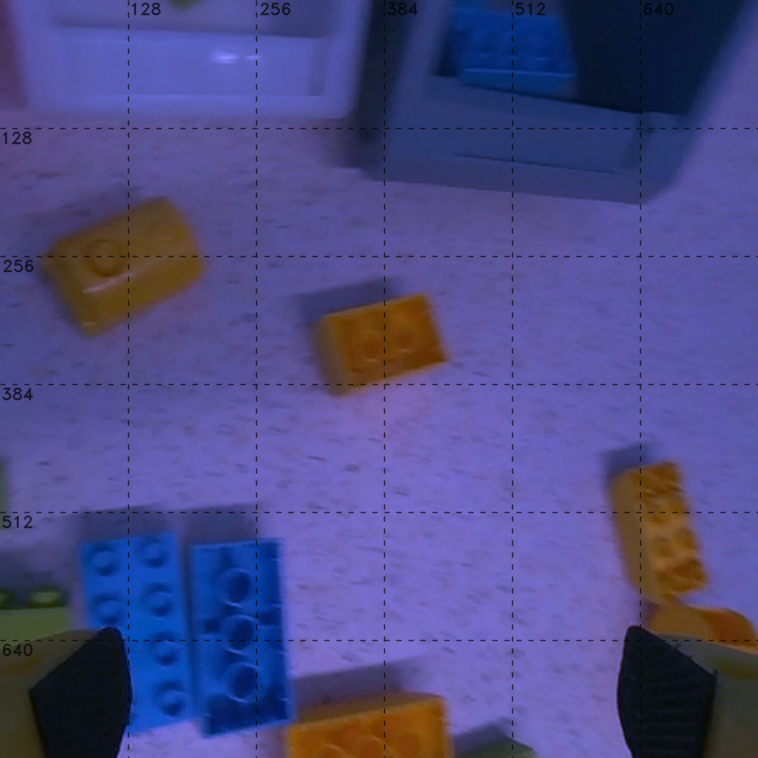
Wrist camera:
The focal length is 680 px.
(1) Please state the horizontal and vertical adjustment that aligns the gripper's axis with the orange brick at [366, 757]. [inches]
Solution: I'd say 0.1 in to the left and 5.9 in down.
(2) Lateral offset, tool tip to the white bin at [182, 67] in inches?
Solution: Estimate: 2.7 in to the left.
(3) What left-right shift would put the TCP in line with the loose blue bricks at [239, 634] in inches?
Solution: Looks like 1.8 in to the left.
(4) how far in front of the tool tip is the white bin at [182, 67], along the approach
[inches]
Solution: Still 7.9 in.
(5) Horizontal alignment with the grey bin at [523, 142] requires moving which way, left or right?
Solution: Should be right.
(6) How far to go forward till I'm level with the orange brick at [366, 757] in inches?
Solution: Something like 3.8 in.
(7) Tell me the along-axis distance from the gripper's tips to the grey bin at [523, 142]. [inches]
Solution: 9.2 in ahead.
